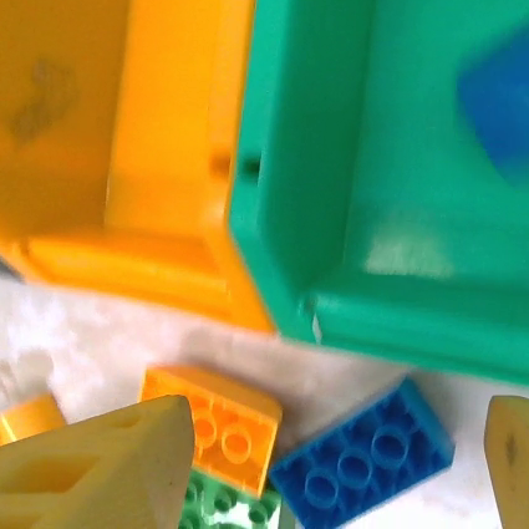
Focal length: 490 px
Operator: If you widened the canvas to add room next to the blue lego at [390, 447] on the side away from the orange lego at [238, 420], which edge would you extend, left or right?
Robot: right
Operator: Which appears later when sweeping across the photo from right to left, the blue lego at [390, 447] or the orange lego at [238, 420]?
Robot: the orange lego
